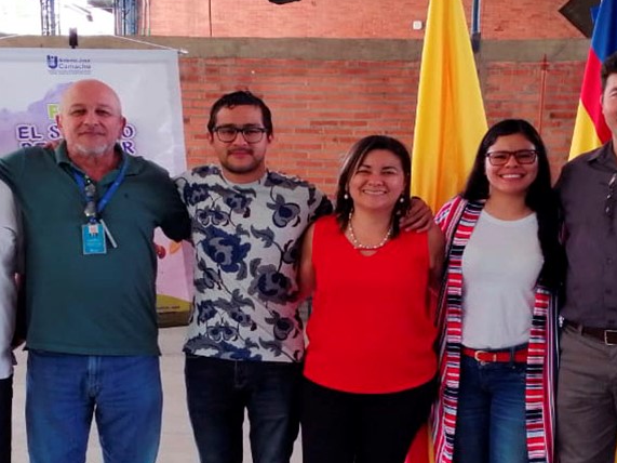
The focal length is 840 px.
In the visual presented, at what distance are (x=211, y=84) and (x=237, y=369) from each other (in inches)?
212

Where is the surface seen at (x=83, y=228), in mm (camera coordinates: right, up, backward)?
(-647, 7, -2415)

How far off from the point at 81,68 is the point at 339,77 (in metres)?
4.33

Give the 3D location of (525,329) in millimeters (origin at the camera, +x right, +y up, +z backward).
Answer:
(612, -277, -2394)

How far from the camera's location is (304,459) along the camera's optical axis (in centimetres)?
250

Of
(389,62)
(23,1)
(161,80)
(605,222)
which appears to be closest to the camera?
(605,222)

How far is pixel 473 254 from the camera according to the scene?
2.41 m

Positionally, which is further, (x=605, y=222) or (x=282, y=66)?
(x=282, y=66)

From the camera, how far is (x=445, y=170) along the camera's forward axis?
284 cm

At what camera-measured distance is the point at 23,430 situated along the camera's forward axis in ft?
14.1

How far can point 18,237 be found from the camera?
2.45 m

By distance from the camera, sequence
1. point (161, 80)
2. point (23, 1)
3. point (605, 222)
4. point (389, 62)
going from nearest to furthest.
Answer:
point (605, 222), point (161, 80), point (389, 62), point (23, 1)

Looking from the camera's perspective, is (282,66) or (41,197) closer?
(41,197)

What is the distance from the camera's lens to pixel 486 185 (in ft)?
8.22

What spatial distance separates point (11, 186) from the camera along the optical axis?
2.47 meters

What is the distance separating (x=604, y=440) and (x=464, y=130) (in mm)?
1067

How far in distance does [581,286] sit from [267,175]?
952 millimetres

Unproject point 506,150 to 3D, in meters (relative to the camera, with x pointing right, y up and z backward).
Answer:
(0.55, 0.22, -2.38)

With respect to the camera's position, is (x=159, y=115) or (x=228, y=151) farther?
(x=159, y=115)

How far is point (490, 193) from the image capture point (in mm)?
2507

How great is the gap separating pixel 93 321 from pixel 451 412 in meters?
1.07

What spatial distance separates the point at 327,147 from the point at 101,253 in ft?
17.3

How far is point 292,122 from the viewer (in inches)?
298
